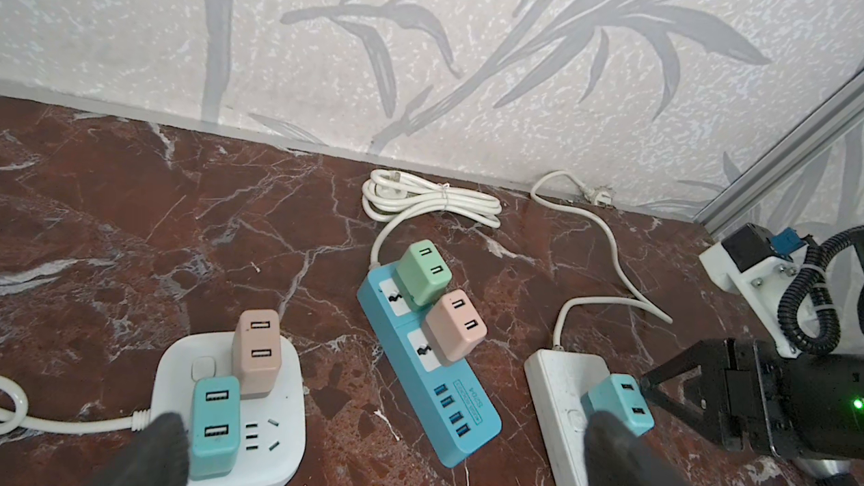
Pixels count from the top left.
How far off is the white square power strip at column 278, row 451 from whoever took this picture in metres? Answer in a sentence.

The white square power strip at column 278, row 451 sits about 0.304 m away.

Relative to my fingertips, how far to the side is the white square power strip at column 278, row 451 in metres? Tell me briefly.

Just about 0.069 m to the left.

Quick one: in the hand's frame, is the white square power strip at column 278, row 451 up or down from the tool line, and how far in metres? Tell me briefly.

0.200 m down in the tool frame.

